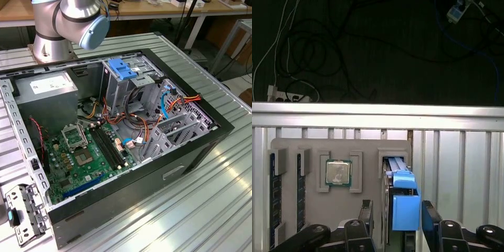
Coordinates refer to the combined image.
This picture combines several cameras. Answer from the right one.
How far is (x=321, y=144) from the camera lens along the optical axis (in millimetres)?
306

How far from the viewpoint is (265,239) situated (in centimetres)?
31.8

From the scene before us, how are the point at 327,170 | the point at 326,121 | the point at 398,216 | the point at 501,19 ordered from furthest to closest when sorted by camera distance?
the point at 501,19 → the point at 326,121 → the point at 327,170 → the point at 398,216

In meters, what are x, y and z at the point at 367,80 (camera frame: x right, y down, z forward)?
(-0.058, -0.246, 1.133)

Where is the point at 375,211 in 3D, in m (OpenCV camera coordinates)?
(-0.004, 0.126, 0.303)

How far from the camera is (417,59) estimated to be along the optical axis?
3.688 feet

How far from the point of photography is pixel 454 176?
1.015 feet

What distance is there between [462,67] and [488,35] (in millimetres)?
226

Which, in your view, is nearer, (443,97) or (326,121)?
(326,121)

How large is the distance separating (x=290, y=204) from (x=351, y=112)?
162 mm

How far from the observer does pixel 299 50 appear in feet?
3.794

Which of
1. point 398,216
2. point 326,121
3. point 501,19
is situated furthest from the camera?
point 501,19

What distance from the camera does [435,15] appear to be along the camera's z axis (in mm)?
1117

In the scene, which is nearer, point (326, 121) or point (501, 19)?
point (326, 121)

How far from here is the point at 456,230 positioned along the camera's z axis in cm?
10.2

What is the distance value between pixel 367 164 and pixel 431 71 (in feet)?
3.100

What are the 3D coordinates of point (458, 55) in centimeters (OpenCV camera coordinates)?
(43.8, -38.9, 111.9)

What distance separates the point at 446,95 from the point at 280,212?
39.86 inches

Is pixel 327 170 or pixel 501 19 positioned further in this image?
pixel 501 19

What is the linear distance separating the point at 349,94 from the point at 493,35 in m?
0.847

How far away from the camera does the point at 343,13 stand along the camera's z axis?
44.68 inches

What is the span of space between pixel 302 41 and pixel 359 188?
1095mm

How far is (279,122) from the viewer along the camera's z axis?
1.039 feet
